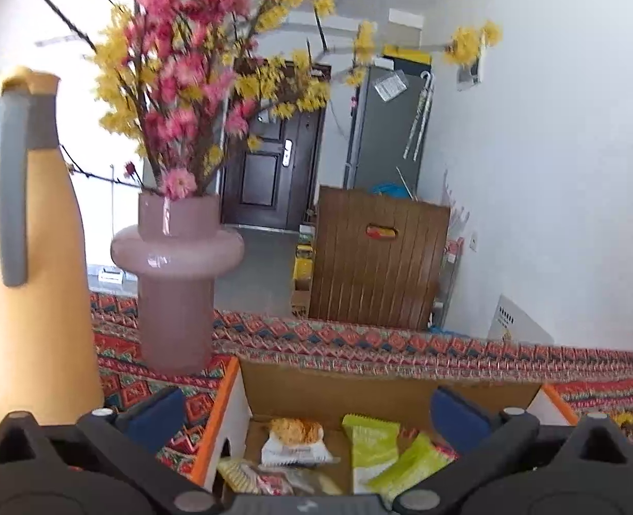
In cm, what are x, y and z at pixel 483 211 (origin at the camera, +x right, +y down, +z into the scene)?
(83.0, -24.3, 179.1)

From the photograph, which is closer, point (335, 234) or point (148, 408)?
point (148, 408)

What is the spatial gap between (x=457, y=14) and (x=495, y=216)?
1.652 meters

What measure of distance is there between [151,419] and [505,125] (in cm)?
190.4

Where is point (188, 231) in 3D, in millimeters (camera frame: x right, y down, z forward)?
(-130, -28, 379)

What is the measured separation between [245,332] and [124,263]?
0.230 metres

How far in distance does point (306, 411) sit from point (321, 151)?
4.520m

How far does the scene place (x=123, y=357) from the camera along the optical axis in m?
0.419

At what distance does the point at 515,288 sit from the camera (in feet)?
4.592

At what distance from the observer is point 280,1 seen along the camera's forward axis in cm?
31.8

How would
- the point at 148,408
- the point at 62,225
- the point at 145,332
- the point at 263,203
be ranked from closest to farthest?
the point at 148,408
the point at 62,225
the point at 145,332
the point at 263,203

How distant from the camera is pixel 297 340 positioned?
54.1cm

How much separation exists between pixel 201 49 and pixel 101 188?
8.877 ft

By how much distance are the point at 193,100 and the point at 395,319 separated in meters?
1.022

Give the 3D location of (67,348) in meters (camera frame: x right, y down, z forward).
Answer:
(-0.205, 0.070, 0.263)

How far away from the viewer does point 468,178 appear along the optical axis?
2.022 m

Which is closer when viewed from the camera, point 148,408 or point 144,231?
point 148,408

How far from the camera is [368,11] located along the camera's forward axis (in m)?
3.474

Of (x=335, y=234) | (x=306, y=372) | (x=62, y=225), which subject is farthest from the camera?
(x=335, y=234)

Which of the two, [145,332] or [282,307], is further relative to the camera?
[282,307]

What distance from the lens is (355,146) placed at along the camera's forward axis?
296.8cm

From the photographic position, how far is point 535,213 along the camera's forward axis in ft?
4.352

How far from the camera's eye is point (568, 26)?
103.5cm
